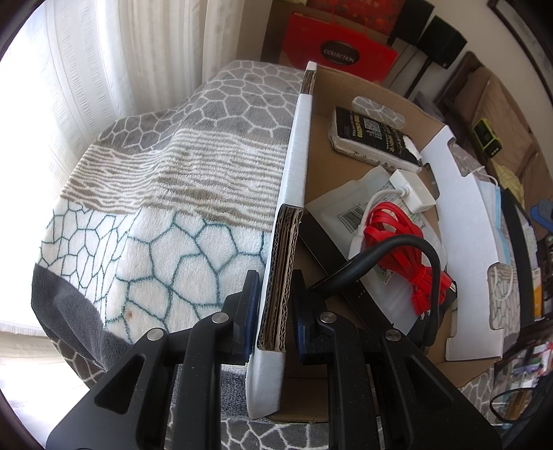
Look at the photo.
Check whether the distance from the camera to the surface at (418, 234) is below 6.3 cm. Write 1 for yes and 0 for no.

0

Check whether the distance from the camera to the surface at (362, 321) is below 19 cm. Write 1 for yes and 0 for no.

1

Check whether the distance from the camera to the surface at (128, 280) is below 8.2 cm. Write 1 for yes and 0 for no.

0

Check whether the distance from the camera to the surface at (417, 84) is below 150 cm. Write 1 for yes and 0 for no.

1

Check whether the distance from the camera to the surface at (293, 73) is below 60 cm. Write 1 for yes and 0 for no.

1

Check whether the distance from the camera to the surface at (325, 387) is below 20 cm. Write 1 for yes and 0 for no.

1

